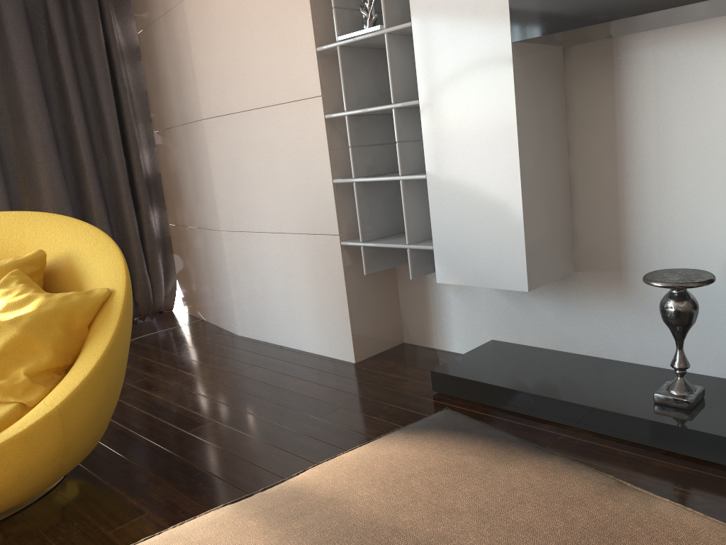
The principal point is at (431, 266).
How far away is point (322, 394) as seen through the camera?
297cm

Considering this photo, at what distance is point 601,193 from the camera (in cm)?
263

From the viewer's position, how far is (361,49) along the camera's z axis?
120 inches

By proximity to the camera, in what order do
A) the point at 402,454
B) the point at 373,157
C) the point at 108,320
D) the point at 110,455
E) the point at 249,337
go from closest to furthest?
the point at 402,454 < the point at 108,320 < the point at 110,455 < the point at 373,157 < the point at 249,337

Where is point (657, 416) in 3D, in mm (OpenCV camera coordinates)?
(790, 526, 2181)

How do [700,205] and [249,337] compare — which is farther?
[249,337]

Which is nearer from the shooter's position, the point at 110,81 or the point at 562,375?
the point at 562,375

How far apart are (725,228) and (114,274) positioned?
2.32 meters

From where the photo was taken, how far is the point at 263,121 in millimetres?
3445

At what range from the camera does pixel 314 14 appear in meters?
3.03

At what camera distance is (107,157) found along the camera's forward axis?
174 inches

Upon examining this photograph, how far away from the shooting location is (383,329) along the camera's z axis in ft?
11.5

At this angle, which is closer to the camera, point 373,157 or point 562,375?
point 562,375

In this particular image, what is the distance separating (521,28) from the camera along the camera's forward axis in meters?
2.29

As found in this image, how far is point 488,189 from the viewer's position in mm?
2534

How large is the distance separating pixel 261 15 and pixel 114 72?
1747 millimetres

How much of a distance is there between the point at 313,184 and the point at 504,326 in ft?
4.04

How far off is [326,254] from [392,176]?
67cm

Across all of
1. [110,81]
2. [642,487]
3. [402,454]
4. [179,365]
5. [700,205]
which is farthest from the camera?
[110,81]

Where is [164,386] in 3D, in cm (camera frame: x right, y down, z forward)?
(-141, 63, 329)

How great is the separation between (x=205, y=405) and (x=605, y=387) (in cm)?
185

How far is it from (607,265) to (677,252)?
1.01 ft

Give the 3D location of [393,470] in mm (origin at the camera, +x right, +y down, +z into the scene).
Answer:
(-83, 448, 1366)
